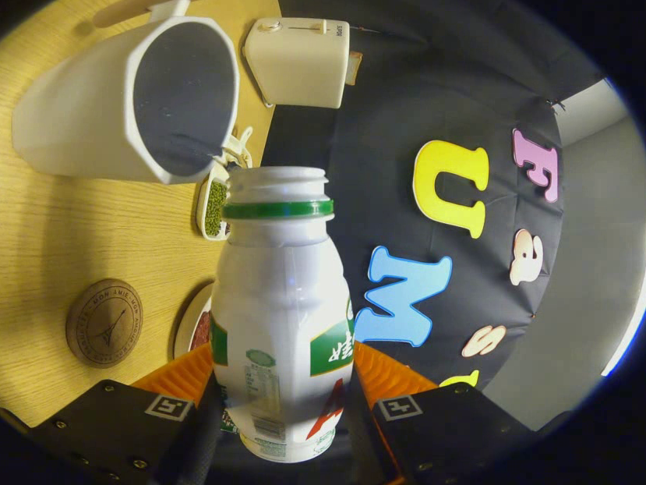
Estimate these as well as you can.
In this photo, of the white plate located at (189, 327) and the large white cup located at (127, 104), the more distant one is the white plate.
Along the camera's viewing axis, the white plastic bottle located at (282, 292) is 3.0 inches out.
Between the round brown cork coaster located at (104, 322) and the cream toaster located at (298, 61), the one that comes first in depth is the round brown cork coaster.
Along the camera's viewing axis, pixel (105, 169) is 2.5 inches out.
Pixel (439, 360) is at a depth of 32.9 inches.
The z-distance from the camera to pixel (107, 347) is 5.7 inches.
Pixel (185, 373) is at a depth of 3.4 inches.
